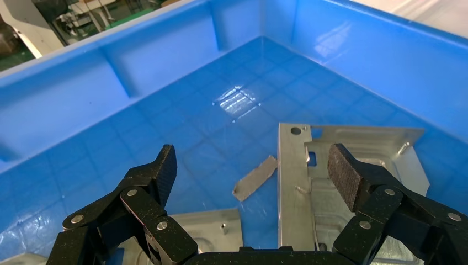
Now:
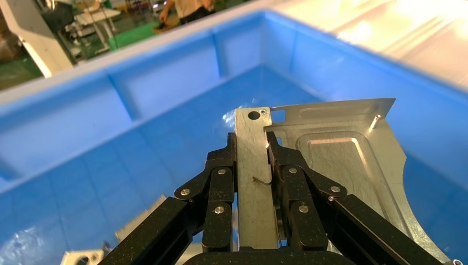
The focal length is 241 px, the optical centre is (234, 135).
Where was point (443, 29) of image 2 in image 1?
out of view
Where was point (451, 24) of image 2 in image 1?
out of view
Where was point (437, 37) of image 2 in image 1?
out of view
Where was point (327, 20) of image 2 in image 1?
out of view
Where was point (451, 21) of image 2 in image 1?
out of view
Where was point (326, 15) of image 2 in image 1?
out of view
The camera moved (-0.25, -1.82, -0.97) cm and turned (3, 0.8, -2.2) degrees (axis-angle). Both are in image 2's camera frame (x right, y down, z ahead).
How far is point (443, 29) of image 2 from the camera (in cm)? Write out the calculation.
Match in image 1: out of view, so can't triangulate
Depth ~ 40.8 cm
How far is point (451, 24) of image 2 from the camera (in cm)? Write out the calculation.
Match in image 1: out of view, so can't triangulate
Depth ~ 41.2 cm
